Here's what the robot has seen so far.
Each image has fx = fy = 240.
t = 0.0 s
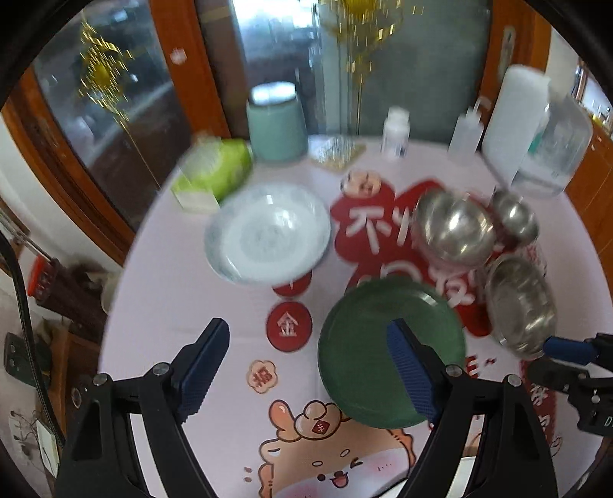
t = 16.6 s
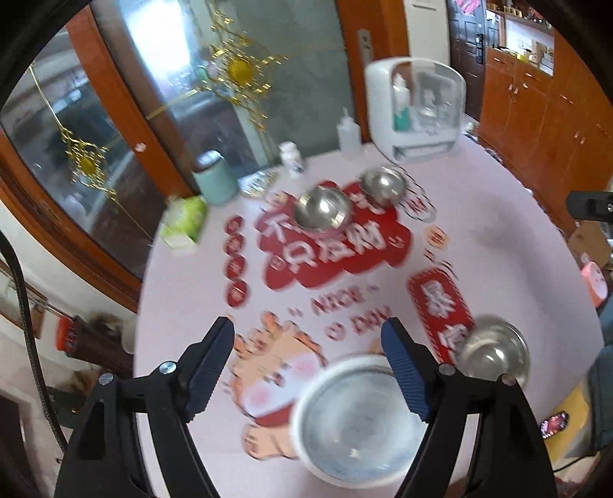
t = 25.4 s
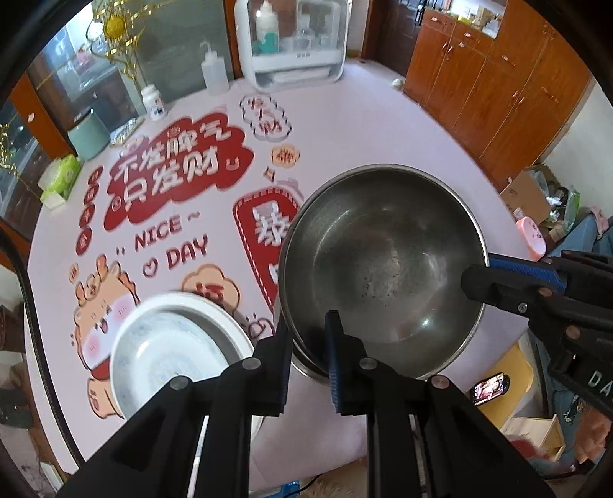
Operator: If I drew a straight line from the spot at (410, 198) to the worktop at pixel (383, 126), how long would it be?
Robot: roughly 42.1 cm
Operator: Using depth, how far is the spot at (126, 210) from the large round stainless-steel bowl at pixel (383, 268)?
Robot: roughly 44.5 cm
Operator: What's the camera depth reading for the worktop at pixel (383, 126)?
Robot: roughly 43.7 cm
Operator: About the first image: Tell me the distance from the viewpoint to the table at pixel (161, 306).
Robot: roughly 29.7 cm
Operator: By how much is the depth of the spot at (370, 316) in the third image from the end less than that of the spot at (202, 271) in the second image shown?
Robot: 27.4 cm
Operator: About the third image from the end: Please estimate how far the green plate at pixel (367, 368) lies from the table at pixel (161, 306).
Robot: roughly 29.3 cm
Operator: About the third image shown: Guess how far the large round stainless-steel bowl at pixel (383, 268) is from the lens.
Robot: roughly 13.7 cm
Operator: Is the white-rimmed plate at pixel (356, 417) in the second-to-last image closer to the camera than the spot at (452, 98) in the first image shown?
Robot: yes
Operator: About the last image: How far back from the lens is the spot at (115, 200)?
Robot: roughly 35.2 cm
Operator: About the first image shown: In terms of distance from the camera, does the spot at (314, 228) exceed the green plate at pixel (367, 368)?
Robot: yes
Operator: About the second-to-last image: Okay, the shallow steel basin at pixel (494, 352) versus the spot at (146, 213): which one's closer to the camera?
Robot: the shallow steel basin at pixel (494, 352)
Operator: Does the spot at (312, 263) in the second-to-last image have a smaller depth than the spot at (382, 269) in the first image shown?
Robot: no
